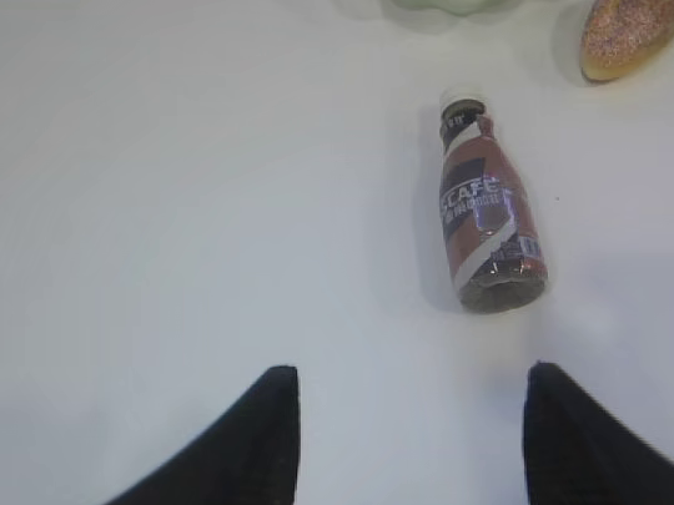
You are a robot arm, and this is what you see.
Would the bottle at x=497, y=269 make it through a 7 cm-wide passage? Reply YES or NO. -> YES
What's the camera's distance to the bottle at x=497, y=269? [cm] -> 35.1 cm
